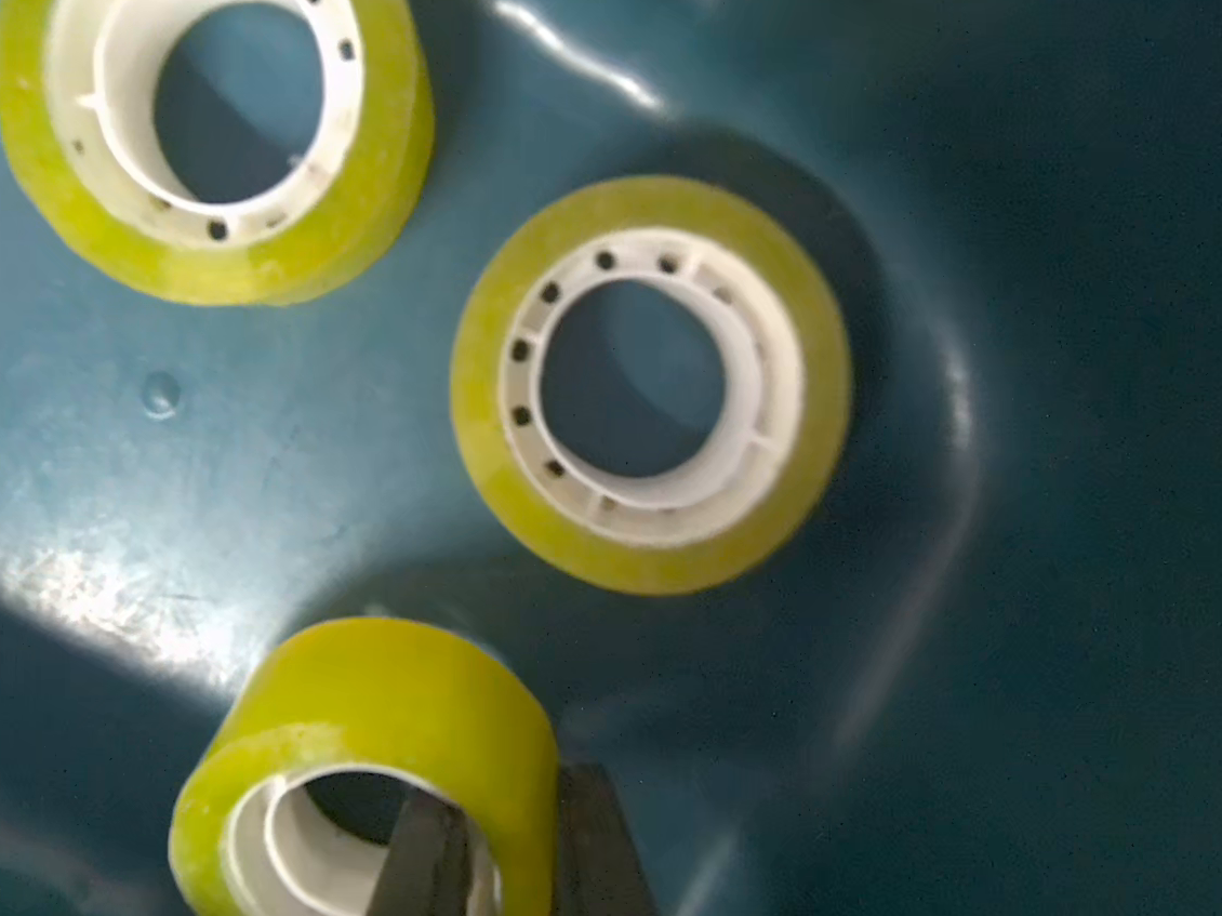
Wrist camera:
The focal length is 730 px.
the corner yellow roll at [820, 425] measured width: 4.9 centimeters
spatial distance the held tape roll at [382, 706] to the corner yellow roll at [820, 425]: 6.1 centimeters
